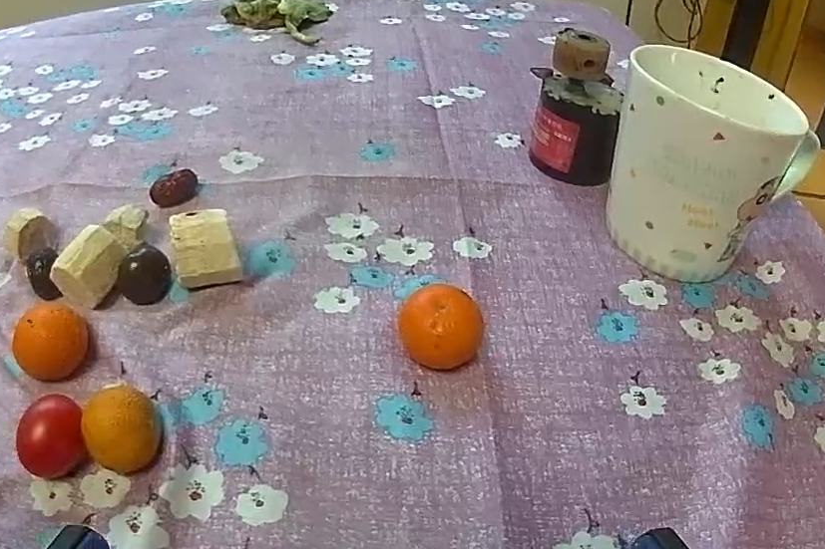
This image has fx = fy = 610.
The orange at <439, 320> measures 3.5cm across.
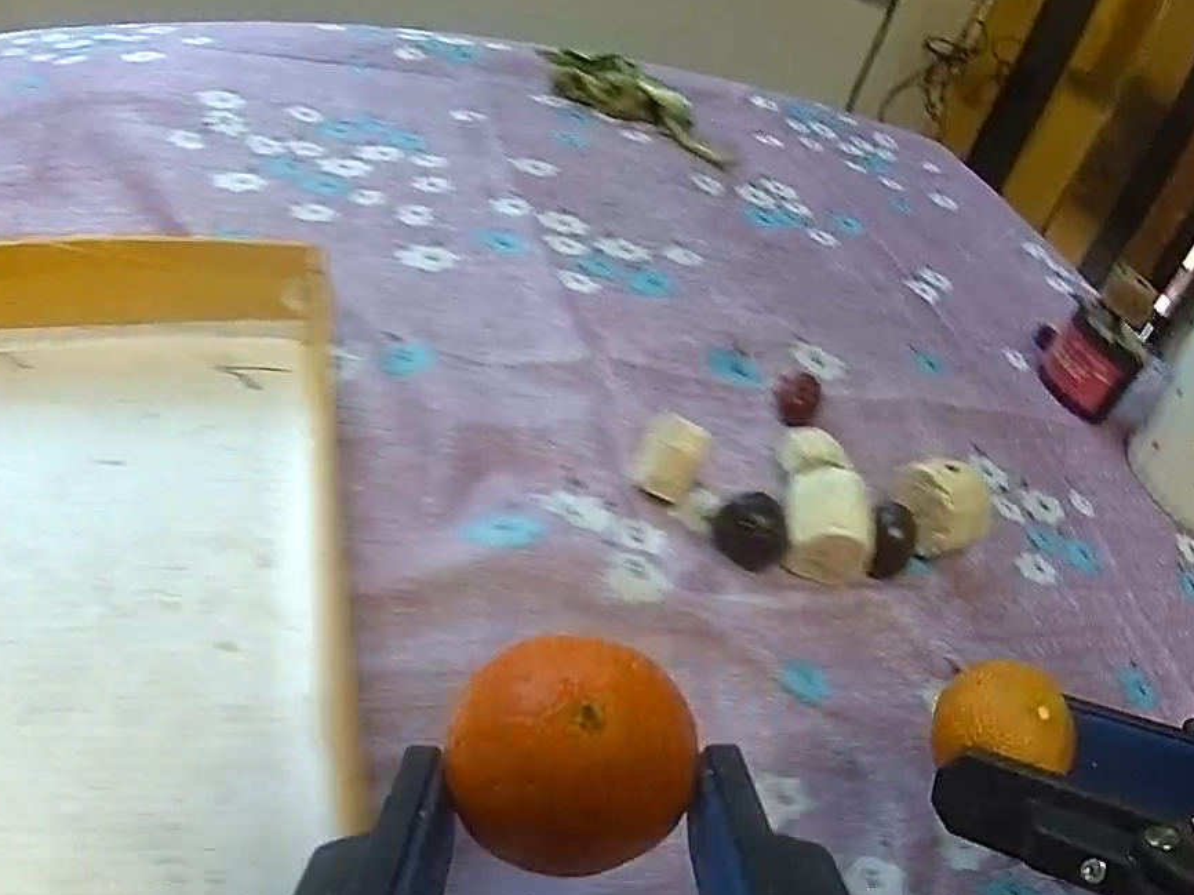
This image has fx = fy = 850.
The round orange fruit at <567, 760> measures 3.4cm across.
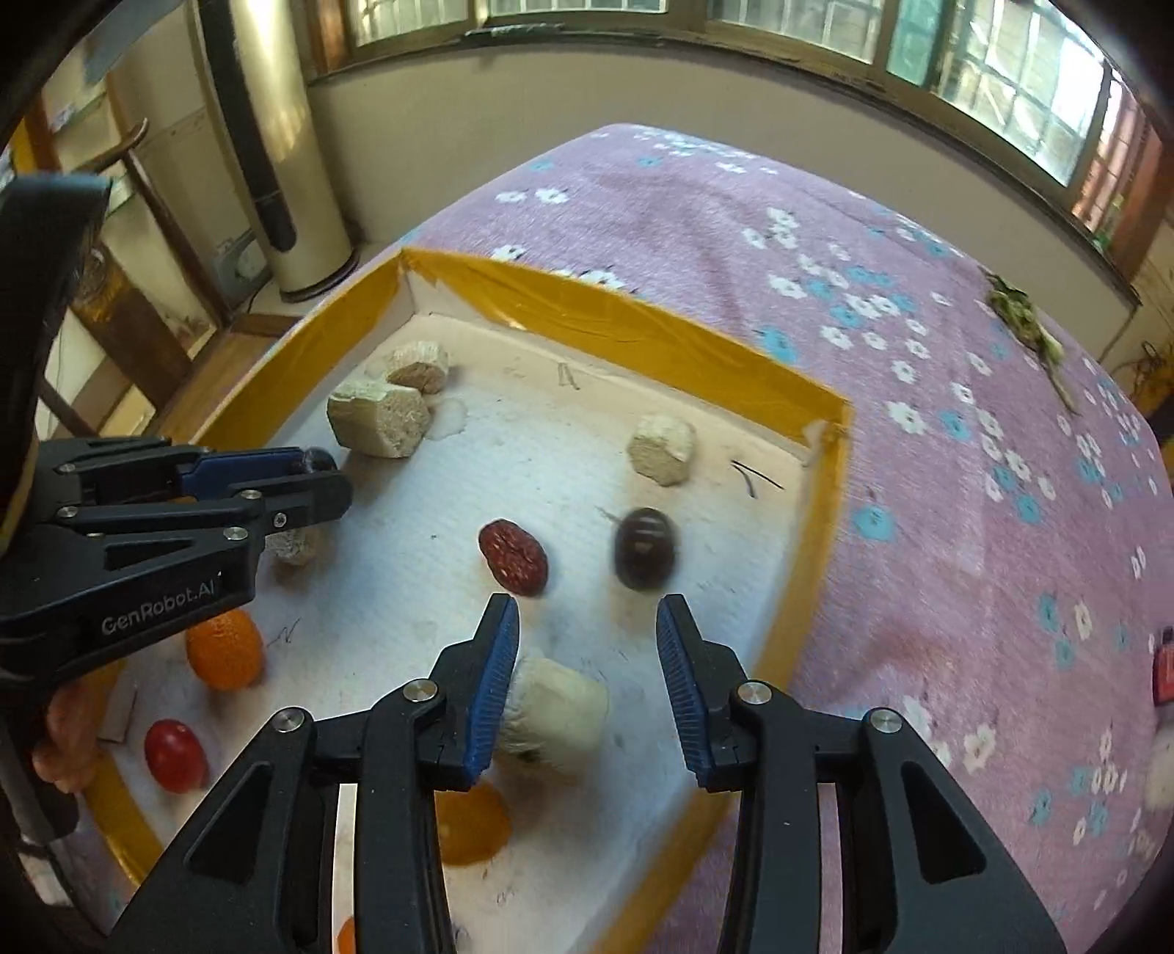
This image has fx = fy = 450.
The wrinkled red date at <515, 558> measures 1.9cm across.
